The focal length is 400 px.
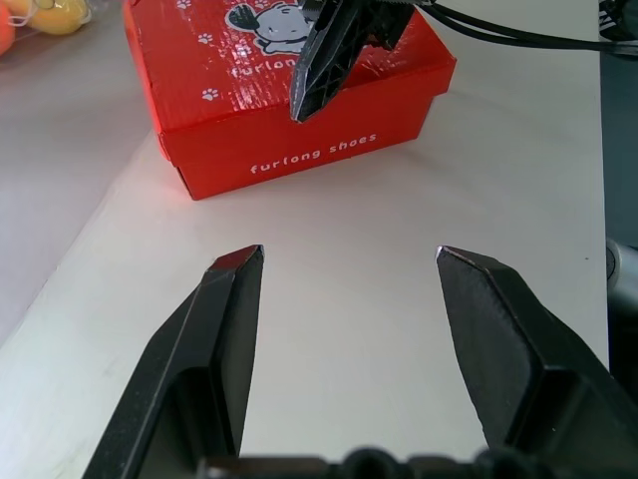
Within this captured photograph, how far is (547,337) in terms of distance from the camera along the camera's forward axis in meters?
0.06

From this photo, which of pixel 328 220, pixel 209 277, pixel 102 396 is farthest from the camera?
pixel 328 220

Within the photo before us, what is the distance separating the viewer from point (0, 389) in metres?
0.22

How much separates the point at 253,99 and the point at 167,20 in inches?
4.17

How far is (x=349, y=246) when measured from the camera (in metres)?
0.26

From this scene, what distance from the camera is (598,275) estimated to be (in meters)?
0.26

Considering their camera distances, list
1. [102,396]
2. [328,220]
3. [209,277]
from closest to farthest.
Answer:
[209,277] → [102,396] → [328,220]

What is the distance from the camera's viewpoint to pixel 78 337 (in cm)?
23.5

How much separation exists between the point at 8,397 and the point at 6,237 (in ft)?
0.36

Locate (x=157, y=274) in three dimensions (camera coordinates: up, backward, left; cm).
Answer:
(-2.2, -25.5, 10.5)

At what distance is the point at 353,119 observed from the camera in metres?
0.27

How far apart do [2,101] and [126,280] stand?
0.23m

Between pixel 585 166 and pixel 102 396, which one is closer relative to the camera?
pixel 102 396

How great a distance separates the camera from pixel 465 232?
26.9cm

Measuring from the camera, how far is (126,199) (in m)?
0.28

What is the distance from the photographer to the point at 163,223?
0.27 meters

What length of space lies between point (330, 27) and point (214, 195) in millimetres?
137

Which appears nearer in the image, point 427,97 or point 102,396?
point 102,396

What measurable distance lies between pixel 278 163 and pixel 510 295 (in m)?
0.23

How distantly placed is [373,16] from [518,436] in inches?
8.40

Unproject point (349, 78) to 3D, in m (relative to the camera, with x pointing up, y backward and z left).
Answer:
(0.103, -0.246, -0.019)

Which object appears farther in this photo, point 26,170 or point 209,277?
point 26,170

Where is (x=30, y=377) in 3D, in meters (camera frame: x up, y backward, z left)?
(-0.079, -0.224, 0.167)
